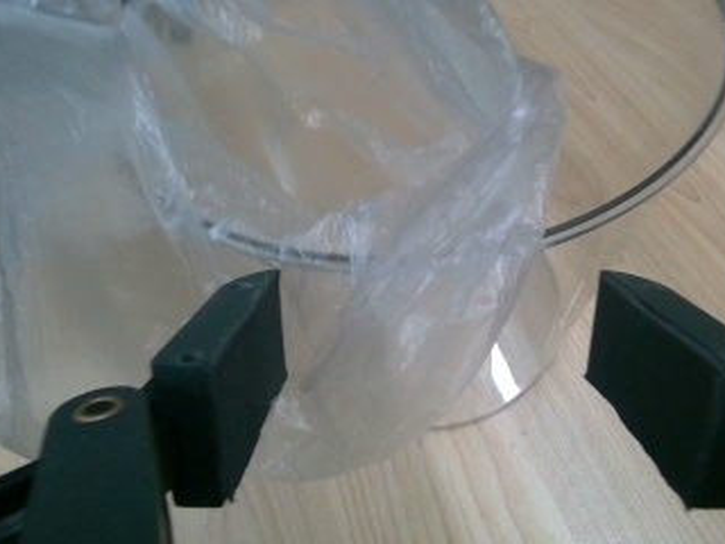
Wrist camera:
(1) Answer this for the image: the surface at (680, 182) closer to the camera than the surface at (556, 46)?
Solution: Yes
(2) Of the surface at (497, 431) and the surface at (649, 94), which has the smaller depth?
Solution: The surface at (497, 431)
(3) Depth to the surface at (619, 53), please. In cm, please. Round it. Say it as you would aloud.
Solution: Thirty-five centimetres
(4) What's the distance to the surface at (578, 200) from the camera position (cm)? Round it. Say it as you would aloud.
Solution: Twenty-eight centimetres
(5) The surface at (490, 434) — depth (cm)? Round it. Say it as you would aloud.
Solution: Twenty-two centimetres
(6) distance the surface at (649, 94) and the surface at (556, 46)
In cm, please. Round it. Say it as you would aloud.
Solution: Eight centimetres
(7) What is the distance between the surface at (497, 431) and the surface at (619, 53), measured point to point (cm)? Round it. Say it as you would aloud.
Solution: Twenty-nine centimetres
